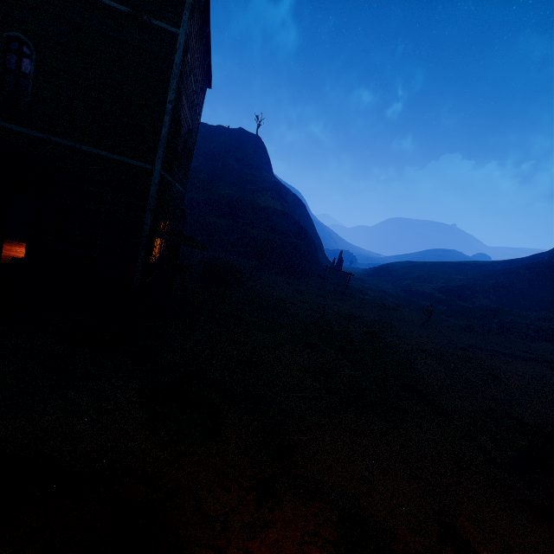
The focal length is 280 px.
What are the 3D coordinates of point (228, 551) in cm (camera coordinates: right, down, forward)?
(-62, 352, 355)

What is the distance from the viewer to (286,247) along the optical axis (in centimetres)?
2992

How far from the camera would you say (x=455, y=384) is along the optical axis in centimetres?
1136

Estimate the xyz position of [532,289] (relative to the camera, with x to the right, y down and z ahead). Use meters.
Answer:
(29.55, 1.45, 32.00)

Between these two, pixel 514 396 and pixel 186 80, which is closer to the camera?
pixel 186 80

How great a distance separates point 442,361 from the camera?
13.9m

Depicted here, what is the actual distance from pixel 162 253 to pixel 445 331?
69.2 ft

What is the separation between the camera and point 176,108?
9.27 m

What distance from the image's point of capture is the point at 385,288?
44219 millimetres

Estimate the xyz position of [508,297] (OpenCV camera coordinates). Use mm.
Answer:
(27455, 2412, 32844)

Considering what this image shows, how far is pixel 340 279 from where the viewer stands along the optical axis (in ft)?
89.9

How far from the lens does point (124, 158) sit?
8.59 meters

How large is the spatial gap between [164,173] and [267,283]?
13361 mm

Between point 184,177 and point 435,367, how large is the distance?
15623 millimetres

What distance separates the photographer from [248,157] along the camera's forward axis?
159 ft

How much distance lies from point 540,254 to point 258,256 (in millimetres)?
52461

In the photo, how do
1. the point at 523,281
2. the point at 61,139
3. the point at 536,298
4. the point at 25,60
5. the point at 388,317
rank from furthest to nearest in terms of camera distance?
the point at 523,281 → the point at 536,298 → the point at 388,317 → the point at 25,60 → the point at 61,139

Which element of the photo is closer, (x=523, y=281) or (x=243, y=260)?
(x=243, y=260)

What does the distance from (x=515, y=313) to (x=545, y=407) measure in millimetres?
21034

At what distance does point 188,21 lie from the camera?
27.1 ft

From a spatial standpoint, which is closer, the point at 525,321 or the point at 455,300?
the point at 525,321

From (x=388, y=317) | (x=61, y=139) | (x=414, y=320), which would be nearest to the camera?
(x=61, y=139)

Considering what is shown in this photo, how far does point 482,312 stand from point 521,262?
24583 mm
